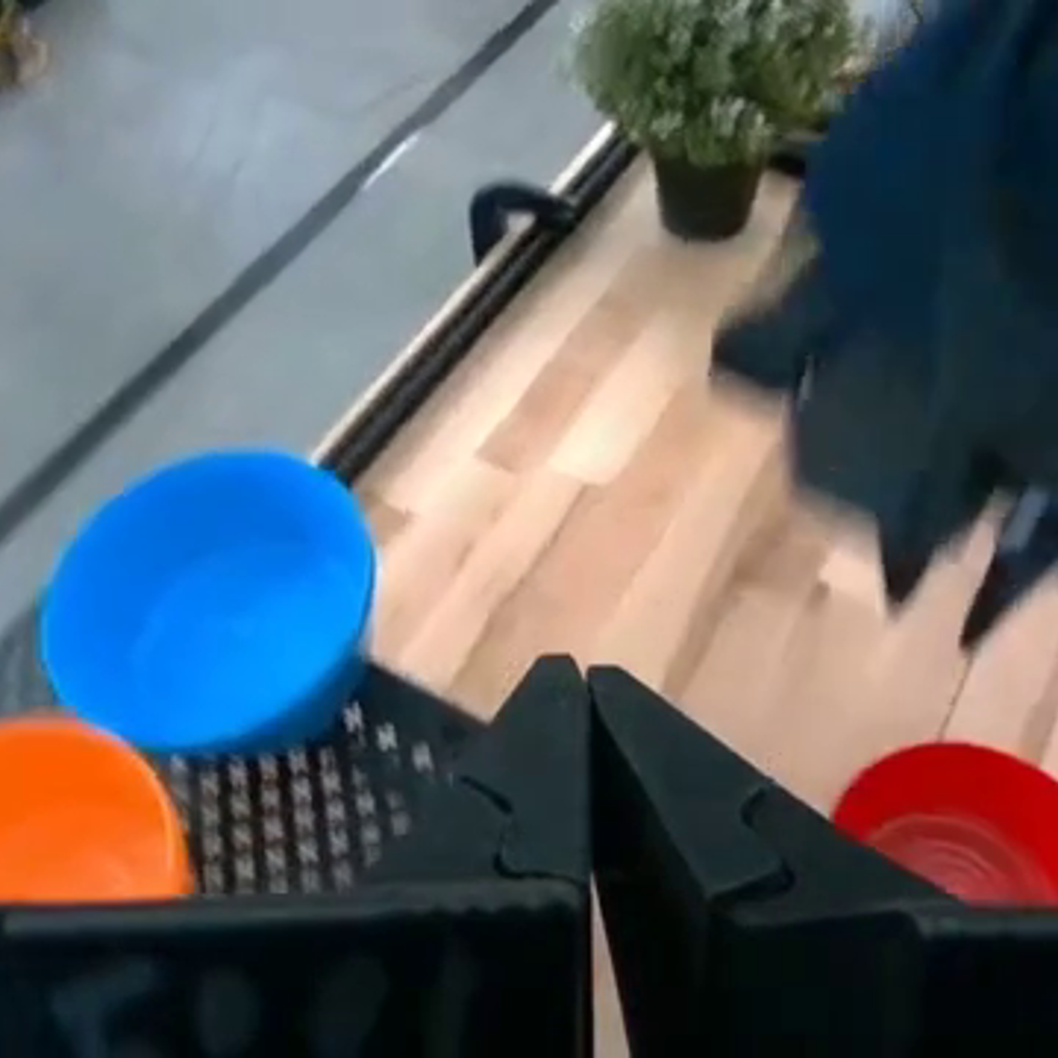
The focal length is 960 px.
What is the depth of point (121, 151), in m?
2.430
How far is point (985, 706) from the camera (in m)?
0.469
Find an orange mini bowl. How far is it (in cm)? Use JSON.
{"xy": [24, 818], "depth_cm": 31.7}
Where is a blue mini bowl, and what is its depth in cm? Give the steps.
Position in the image: (216, 571)
Endpoints: (45, 601), (371, 601)
Apparent span = 371 - 45 = 326 px
Real span ~ 11.9 cm
Depth = focal length * real span / apparent span = 960 * 11.9 / 326 = 35.0 cm
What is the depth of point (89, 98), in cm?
260.4
